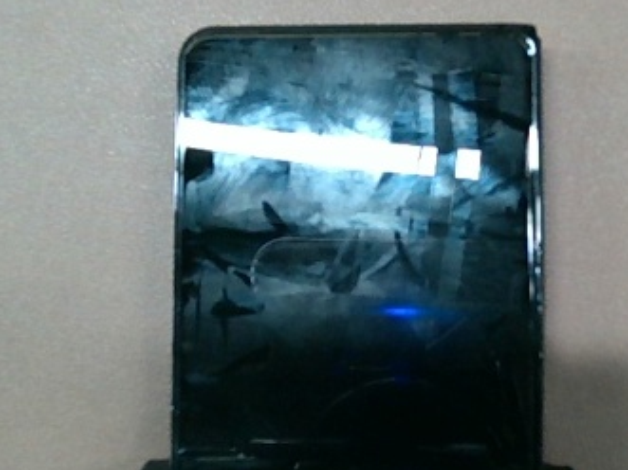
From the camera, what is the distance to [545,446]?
0.474 ft

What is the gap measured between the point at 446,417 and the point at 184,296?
0.05 metres

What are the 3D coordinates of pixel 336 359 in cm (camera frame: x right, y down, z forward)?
(0.4, 2.3, 13.6)

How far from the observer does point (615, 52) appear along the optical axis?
0.14 m

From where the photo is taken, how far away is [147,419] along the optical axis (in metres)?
0.16

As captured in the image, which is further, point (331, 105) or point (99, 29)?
point (99, 29)

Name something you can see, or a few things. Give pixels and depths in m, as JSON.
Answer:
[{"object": "phone", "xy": [355, 245], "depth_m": 0.136}]

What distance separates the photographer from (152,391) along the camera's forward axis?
158 millimetres

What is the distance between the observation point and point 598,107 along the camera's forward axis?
14.5cm

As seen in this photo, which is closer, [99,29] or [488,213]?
[488,213]

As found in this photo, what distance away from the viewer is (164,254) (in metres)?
0.16

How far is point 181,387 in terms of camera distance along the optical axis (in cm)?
14.1

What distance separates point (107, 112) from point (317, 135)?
0.164 ft

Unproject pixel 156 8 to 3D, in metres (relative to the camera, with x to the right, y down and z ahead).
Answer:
(-0.033, -0.048, 0.160)

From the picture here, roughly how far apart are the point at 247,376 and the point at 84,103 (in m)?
0.07

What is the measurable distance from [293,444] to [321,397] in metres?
0.01

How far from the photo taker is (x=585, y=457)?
0.14m
